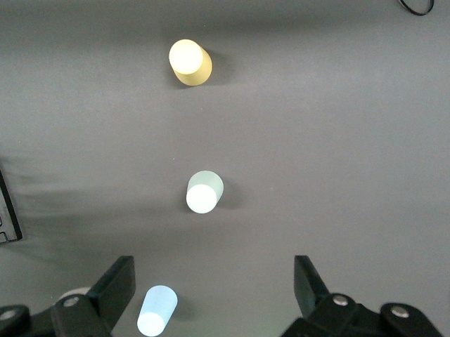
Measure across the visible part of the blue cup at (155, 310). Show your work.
Real span ≈ 6.7 cm
Edge pixels: (142, 304), (170, 317)
Span in pixels = √((170 - 142)² + (317 - 304)²) = 31 px
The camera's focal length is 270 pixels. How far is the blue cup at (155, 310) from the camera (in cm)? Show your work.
Distance from the camera = focal length · real span / span in pixels = 270 · 6.7 / 31 = 58.4 cm
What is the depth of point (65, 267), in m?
0.63
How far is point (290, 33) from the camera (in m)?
0.52
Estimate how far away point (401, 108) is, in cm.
54.5
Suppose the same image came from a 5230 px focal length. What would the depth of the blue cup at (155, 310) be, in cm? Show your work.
Distance from the camera = focal length · real span / span in pixels = 5230 · 6.7 / 31 = 1130.4 cm
